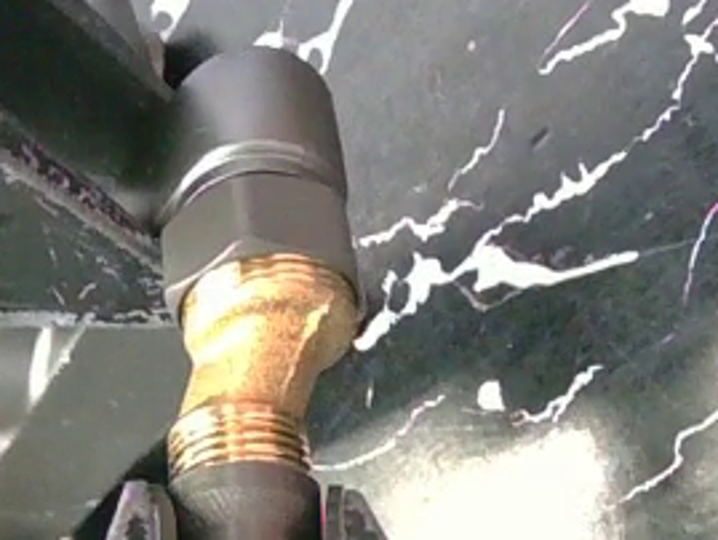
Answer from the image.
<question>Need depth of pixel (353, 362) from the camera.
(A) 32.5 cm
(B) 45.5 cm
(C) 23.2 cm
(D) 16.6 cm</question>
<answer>C</answer>
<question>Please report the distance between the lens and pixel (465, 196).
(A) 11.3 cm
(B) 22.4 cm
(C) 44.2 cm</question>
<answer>B</answer>
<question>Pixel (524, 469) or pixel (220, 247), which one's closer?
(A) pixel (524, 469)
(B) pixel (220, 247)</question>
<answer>B</answer>
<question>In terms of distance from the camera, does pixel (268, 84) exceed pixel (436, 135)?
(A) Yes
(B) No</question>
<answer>B</answer>
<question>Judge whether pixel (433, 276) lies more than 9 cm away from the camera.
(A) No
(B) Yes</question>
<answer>B</answer>
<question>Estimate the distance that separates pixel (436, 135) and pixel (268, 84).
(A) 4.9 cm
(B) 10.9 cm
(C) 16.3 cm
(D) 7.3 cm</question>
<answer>D</answer>
